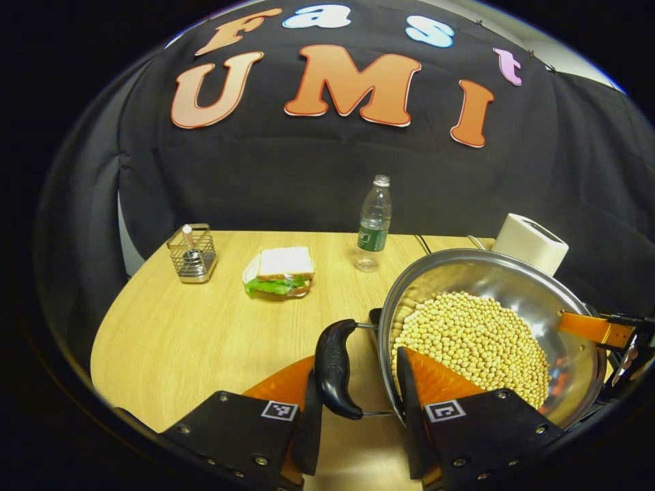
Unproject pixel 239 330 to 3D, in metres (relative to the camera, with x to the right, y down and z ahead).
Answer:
(-0.148, 0.153, 0.310)

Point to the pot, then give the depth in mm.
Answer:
(490, 327), 161 mm

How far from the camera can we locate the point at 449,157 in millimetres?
558

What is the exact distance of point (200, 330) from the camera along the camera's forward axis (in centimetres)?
29.9

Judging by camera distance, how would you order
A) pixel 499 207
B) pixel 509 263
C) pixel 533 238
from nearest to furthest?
pixel 509 263 < pixel 533 238 < pixel 499 207

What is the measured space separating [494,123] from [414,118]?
0.324m

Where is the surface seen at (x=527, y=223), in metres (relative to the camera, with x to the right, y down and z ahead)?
(0.547, -0.077, 0.413)

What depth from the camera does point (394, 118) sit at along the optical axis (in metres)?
0.497

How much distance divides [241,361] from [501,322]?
34.1 cm

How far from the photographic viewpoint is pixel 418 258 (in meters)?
0.515

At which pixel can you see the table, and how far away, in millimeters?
(196, 341), 278 millimeters

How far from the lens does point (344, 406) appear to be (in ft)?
0.262

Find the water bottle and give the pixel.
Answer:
[373,218]

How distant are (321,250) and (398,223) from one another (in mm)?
306

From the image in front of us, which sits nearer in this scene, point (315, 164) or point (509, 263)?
point (509, 263)

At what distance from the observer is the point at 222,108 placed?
46.1cm

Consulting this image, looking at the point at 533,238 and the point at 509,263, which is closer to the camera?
the point at 509,263

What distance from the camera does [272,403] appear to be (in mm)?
70

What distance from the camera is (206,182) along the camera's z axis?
602 millimetres

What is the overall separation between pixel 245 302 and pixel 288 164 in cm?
43.3

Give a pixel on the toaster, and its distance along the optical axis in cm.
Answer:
[531, 243], 35.8 cm
